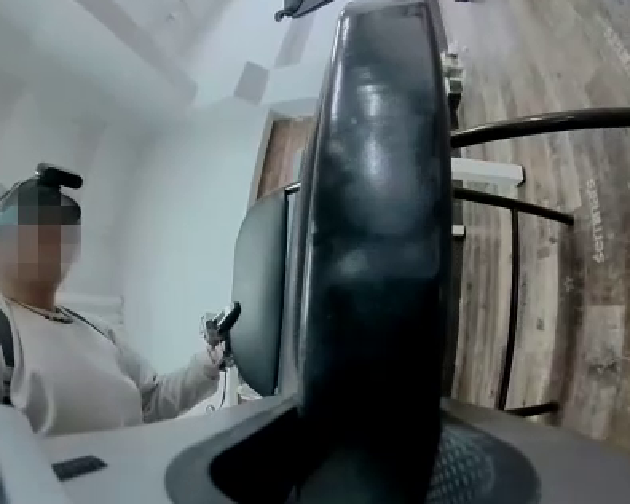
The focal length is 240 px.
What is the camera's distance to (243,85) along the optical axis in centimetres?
178.4

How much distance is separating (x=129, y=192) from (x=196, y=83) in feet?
4.303

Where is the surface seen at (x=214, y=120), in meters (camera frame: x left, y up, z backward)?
(0.920, 1.189, -2.034)

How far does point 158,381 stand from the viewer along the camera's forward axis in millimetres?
606

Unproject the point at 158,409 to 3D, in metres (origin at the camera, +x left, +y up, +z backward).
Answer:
(0.467, -0.436, -0.564)

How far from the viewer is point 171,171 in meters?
2.134

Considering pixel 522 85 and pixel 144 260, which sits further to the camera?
pixel 144 260

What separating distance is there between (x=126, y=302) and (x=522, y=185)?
296.9cm

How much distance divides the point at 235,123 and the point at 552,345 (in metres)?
2.426

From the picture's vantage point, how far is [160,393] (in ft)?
1.916

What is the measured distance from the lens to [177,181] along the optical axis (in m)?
2.070

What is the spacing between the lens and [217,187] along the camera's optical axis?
1878 millimetres

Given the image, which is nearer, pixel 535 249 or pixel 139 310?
pixel 535 249

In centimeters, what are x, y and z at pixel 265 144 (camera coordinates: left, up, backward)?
(40.6, 86.5, -189.2)

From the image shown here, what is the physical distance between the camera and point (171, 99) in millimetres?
1906

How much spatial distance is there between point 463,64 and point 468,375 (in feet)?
6.374

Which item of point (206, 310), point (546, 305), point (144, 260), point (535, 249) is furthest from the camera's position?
point (144, 260)

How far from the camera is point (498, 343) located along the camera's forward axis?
2.313 ft

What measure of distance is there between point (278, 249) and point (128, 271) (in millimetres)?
2365

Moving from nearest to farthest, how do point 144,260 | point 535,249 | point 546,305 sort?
point 546,305
point 535,249
point 144,260

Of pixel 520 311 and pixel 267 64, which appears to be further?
pixel 267 64

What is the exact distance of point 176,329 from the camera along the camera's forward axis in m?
1.772

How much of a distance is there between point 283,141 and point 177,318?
164.5cm
